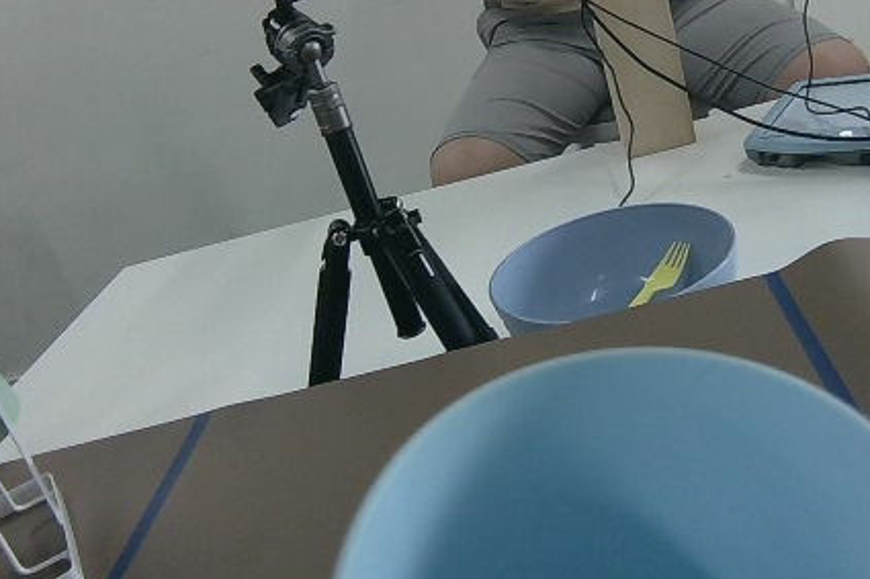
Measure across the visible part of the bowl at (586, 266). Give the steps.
Real span ≈ 19.6 cm
Edges: (489, 292), (731, 229)
Span in pixels = √((731 - 489)² + (292 - 229)²) = 250 px
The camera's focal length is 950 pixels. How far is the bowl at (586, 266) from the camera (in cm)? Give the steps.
Depth = focal length · real span / span in pixels = 950 · 19.6 / 250 = 74.5 cm
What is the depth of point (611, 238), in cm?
82.2
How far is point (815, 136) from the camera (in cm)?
105.3
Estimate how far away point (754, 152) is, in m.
1.094
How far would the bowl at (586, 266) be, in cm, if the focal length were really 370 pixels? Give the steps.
Depth = focal length · real span / span in pixels = 370 · 19.6 / 250 = 29.0 cm
